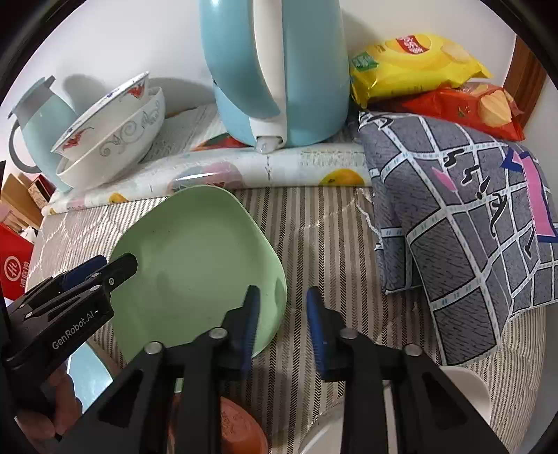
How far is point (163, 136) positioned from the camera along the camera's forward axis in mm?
256

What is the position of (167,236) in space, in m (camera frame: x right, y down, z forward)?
(-0.102, -0.001, 0.171)

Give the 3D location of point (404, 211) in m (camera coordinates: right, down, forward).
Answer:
(0.072, -0.016, 0.113)

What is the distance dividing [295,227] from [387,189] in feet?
0.254

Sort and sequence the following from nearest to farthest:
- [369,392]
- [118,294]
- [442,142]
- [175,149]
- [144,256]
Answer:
[369,392], [442,142], [118,294], [144,256], [175,149]

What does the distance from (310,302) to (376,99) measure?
21.7 cm

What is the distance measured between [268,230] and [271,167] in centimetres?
5.1

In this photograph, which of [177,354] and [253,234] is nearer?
[177,354]

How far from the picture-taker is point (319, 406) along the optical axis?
0.112 metres

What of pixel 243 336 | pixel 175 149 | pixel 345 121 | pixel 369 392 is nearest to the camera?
pixel 369 392

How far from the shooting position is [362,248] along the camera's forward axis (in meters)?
0.158

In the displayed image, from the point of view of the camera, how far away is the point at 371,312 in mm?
137

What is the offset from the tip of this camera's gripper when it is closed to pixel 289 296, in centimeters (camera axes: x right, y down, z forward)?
(0.3, 0.5, 2.0)

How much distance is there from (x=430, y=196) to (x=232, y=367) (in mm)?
125

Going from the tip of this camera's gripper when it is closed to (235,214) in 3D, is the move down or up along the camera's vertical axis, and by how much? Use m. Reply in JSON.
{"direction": "up", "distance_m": 0.054}

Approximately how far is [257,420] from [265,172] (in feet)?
0.621

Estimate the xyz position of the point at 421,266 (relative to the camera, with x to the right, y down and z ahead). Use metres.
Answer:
(0.080, 0.017, 0.105)

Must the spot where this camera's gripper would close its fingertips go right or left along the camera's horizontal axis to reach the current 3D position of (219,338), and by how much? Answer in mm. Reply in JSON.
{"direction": "left", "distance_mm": 25}

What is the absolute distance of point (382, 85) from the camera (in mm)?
163

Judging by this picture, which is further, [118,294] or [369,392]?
[118,294]

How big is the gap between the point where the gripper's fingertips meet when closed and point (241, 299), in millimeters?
38

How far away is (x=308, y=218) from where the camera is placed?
174mm

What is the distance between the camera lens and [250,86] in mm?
100

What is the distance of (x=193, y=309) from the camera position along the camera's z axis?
149 millimetres

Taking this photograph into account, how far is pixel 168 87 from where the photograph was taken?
9.76 inches

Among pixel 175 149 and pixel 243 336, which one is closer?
pixel 243 336

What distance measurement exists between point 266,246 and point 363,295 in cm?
7.8
